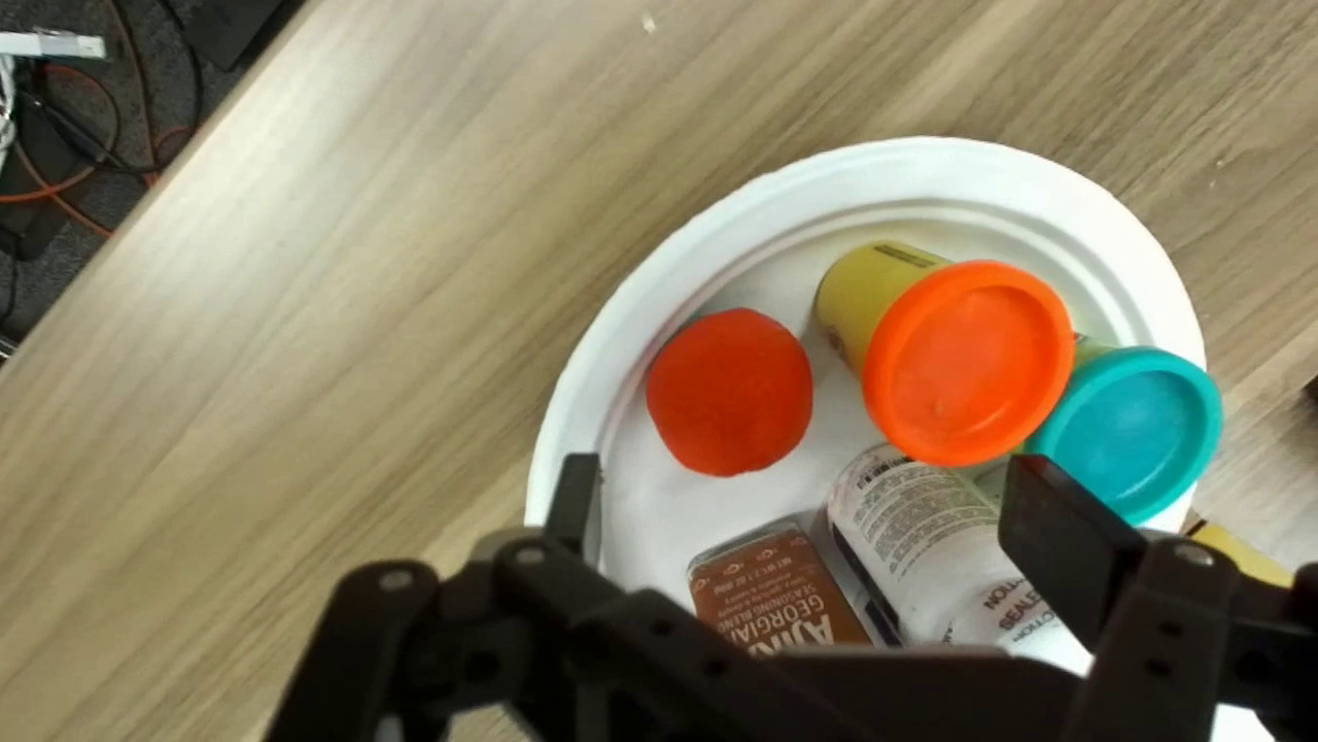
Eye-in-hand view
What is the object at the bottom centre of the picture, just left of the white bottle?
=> It is a container of Georgian ajika seasoning blend with a brown label.
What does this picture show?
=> It shows a white plate on a wooden table holding a red ball, two tubs with coloured lids, a white bottle and a seasoning container, with a black gripper in front.
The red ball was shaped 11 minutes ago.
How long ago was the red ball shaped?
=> The red ball was shaped 11 minutes ago.
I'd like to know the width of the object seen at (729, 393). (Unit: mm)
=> 46
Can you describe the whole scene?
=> A white plate sits on a wood-grain table and holds a red ball, a yellow tub with an orange lid, a tub with a teal lid, a white bottle and a brown-labelled seasoning container. Parts of a black gripper reach in from the bottom of the view. Cables lie on a dark floor beyond the table's edge at the top left.
